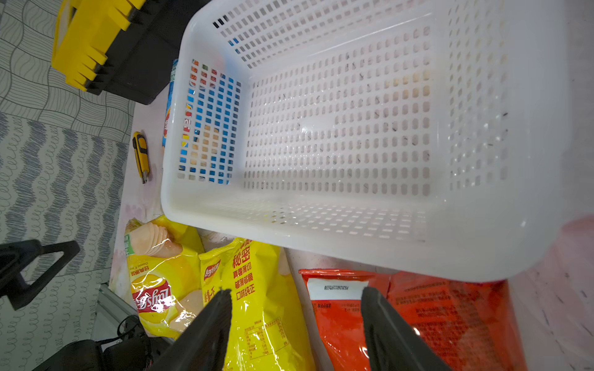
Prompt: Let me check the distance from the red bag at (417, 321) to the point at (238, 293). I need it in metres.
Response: Straight line: 0.186 m.

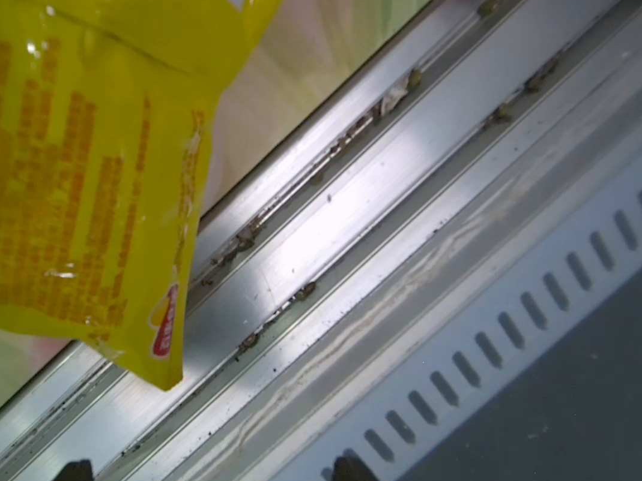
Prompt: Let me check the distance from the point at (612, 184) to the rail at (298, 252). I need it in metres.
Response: Straight line: 0.125 m.

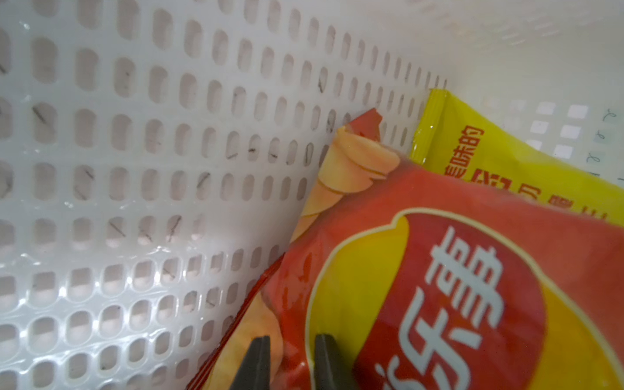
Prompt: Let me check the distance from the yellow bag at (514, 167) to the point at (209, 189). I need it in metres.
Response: Straight line: 0.149 m.

